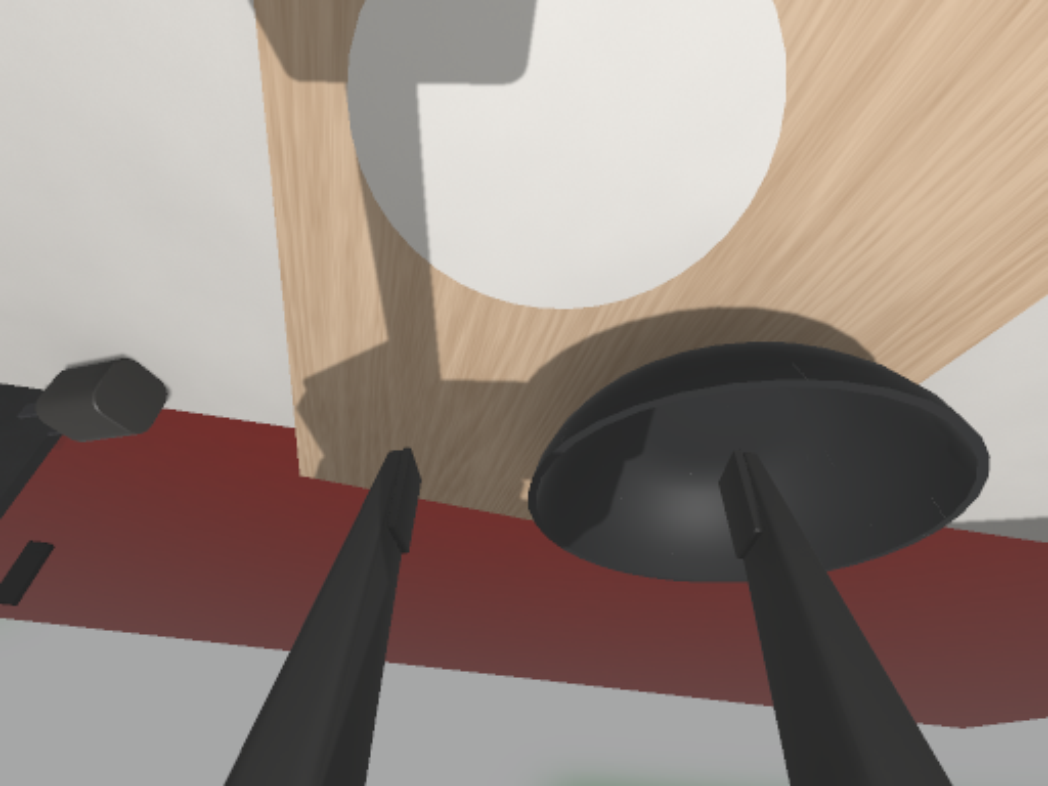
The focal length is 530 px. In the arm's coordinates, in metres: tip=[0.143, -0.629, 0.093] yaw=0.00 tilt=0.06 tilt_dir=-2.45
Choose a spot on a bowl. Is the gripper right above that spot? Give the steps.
Bowl: at (807, 441)
Going straight down, the gripper lands at: (572, 303)
Gap right in the image ≈ 0.098 m
Gap up in the image ≈ -0.067 m
Image right, in the arm's axes = (cos(yaw), sin(yaw)) = (cos(0.00), sin(0.00)) = (1.000, 0.000)
Image up, in the arm's axes = (-sin(yaw), cos(yaw)) = (0.000, 1.000)
Move = gap right × image right + gap up × image up = 0.098 × (1.000, 0.000) + (-0.067) × (0.000, 1.000) = (0.098, -0.067) m
Target = tip + move = (0.143, -0.629) + (0.098, -0.067) = (0.241, -0.696) m
Distance to move = √(0.098² + (-0.067)²) = 0.119 m
Lined up (within 0.02 m)? 0.119 ≥ 0.02, so no
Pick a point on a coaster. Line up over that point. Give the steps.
Coaster: at (565, 136)
Going straight down, the gripper lands at: (572, 303)
Gap right in the image ≈ -0.004 m
Gap up in the image ≈ 0.056 m
Image right, in the arm's axes = (cos(yaw), sin(yaw)) = (cos(0.00), sin(0.00)) = (1.000, 0.000)
Image up, in the arm's axes = (-sin(yaw), cos(yaw)) = (0.000, 1.000)
Move = gap right × image right + gap up × image up = -0.004 × (1.000, 0.000) + 0.056 × (0.000, 1.000) = (-0.004, 0.056) m
Target = tip + move = (0.143, -0.629) + (-0.004, 0.056) = (0.139, -0.573) m
Distance to move = √((-0.004)² + 0.056²) = 0.056 m
Lined up before the move (within 0.02 m)? 0.056 ≥ 0.02, so no
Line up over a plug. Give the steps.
Plug: at (101, 402)
Going straight down, the gripper lands at: (572, 303)
Gap right in the image ≈ -0.176 m
Gap up in the image ≈ -0.036 m
Image right, in the arm's axes = (cos(yaw), sin(yaw)) = (cos(0.00), sin(0.00)) = (1.000, 0.000)
Image up, in the arm's axes = (-sin(yaw), cos(yaw)) = (0.000, 1.000)
Move = gap right × image right + gap up × image up = -0.176 × (1.000, 0.000) + (-0.036) × (0.000, 1.000) = (-0.176, -0.036) m
Target = tip + move = (0.143, -0.629) + (-0.176, -0.036) = (-0.033, -0.665) m
Distance to move = √((-0.176)² + (-0.036)²) = 0.180 m
Lined up before the move (within 0.02 m)? 0.180 ≥ 0.02, so no
